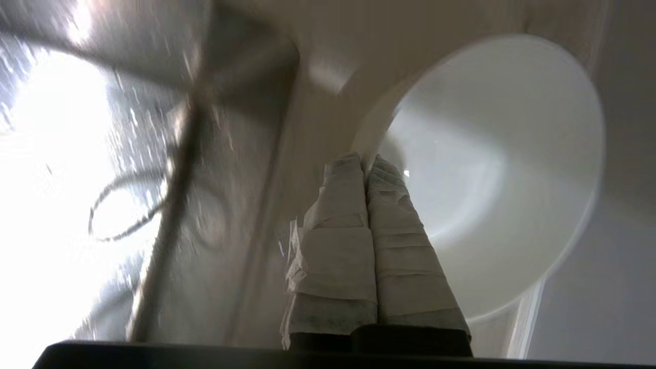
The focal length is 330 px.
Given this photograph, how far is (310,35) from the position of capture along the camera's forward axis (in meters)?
0.179

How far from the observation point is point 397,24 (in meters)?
0.201

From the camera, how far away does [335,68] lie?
7.39 inches

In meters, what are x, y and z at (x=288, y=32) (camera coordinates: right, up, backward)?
(-0.023, 0.084, -0.178)

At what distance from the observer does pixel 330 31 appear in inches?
7.20

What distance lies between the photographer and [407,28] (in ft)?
0.672

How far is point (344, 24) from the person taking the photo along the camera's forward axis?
0.607ft

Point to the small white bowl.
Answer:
(502, 169)

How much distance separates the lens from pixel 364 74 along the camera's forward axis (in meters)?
0.196

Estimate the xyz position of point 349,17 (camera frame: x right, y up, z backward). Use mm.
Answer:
(11, 96, -186)

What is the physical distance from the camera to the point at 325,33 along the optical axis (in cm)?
18.2
